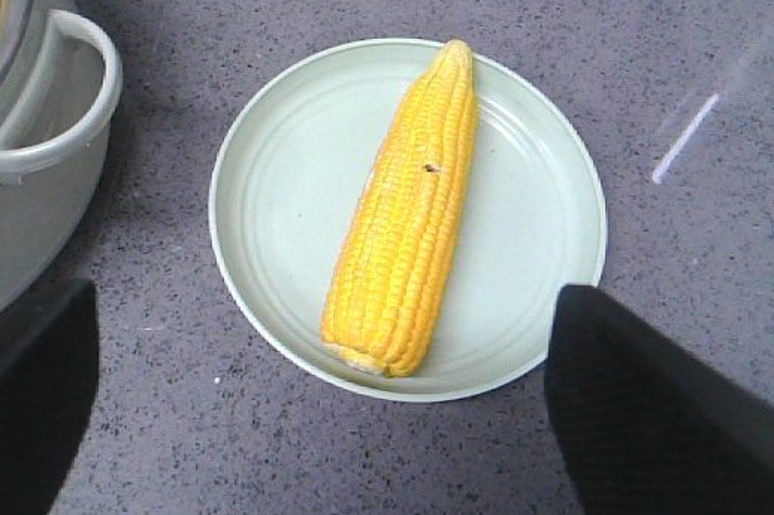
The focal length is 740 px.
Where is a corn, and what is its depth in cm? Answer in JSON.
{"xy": [395, 263], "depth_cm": 32.9}
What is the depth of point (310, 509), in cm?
32.6
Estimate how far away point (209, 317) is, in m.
0.37
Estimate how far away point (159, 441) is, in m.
0.34
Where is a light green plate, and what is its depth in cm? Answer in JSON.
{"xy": [295, 158], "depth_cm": 39.8}
